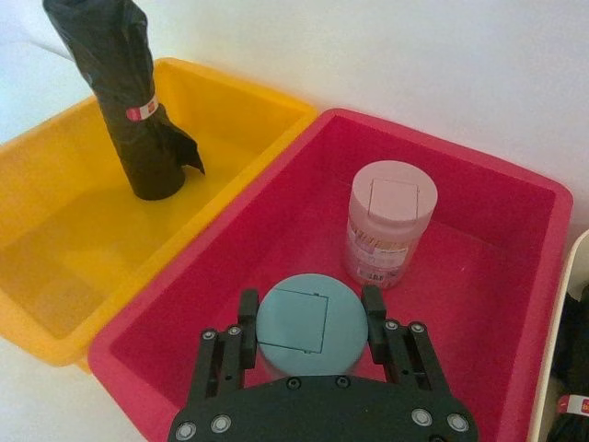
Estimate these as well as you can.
For the pink-lidded jar near (391, 216) versus the lumpier black roll near (129, 102), closer to the camera is the pink-lidded jar.
The distance from the teal-lidded jar near (304, 318) to the red bin near (515, 277) is 0.14 meters.
Pixel (59, 278) appears at a camera distance of 0.27 meters.
The red bin near (515, 277) is at a depth of 0.22 meters.
